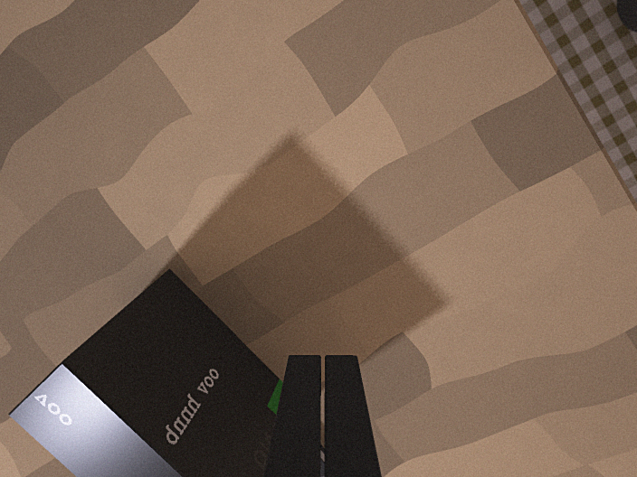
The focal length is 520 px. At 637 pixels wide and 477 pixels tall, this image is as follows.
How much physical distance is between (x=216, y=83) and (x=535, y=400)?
232 millimetres

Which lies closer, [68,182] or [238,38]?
[238,38]

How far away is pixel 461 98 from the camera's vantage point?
0.233 metres

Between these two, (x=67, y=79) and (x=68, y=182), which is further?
(x=68, y=182)

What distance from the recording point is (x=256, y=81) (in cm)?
24.8

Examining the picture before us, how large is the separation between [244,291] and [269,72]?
118mm

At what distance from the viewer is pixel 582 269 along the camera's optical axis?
248mm

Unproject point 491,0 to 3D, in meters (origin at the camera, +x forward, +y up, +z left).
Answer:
(0.217, 0.099, -0.072)

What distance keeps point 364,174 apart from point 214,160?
77 mm

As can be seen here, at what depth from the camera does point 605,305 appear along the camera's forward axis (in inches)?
9.93

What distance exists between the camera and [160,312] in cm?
26.7

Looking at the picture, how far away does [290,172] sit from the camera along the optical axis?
26.1 centimetres

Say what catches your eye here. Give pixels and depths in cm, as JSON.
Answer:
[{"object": "box", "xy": [157, 397], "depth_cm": 23.2}]

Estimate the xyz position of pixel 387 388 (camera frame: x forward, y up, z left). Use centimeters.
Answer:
(29.3, -8.4, -3.9)

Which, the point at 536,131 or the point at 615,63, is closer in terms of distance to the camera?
the point at 536,131

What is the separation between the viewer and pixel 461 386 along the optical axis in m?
0.283

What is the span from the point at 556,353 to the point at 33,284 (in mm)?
301

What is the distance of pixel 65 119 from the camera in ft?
0.904
